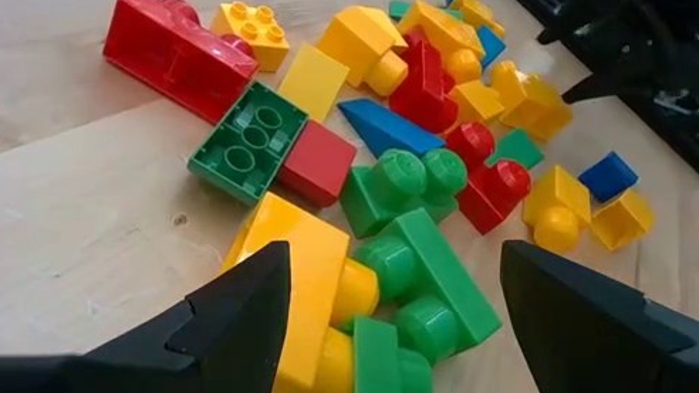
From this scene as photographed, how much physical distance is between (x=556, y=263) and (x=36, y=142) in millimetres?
182

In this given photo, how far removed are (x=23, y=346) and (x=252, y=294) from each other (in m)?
0.103

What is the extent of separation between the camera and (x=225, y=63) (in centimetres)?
20.5

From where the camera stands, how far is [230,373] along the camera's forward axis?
70mm

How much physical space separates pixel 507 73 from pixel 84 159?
1.056 feet

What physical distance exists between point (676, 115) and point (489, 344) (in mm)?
555

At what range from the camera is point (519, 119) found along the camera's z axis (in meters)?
0.380

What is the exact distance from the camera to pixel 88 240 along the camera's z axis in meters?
0.163

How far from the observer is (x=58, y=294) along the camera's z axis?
0.487ft

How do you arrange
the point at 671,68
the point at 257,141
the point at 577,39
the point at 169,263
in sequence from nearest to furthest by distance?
the point at 169,263, the point at 257,141, the point at 671,68, the point at 577,39

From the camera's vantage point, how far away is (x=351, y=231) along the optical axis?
22.9 centimetres

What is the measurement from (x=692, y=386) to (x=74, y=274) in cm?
16.6

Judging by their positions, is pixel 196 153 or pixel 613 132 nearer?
pixel 196 153

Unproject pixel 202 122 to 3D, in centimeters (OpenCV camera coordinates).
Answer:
(-7.1, -3.6, 22.0)

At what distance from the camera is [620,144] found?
52.3 centimetres

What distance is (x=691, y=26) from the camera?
0.313m

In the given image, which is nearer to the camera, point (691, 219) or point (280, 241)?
point (280, 241)

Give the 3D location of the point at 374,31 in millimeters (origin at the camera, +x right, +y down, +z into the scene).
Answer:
(16, -108, 299)

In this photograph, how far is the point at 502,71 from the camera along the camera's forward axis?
15.11 inches

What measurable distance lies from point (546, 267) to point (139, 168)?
16.3cm

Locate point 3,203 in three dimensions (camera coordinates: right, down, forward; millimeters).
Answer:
(-117, 2, 155)

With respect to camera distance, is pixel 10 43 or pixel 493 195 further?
pixel 493 195

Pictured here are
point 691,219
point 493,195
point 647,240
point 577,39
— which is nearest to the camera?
point 493,195
